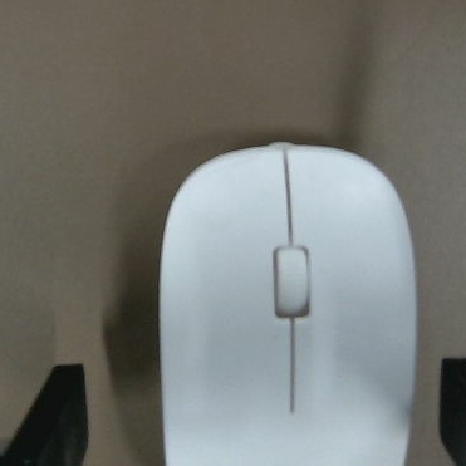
The alignment correction needed for the mouse @ (287, 302) in the tool frame is 0.00m to the right and 0.03m up.
Measured from the camera, the mouse @ (287, 302) is 0.13m away.
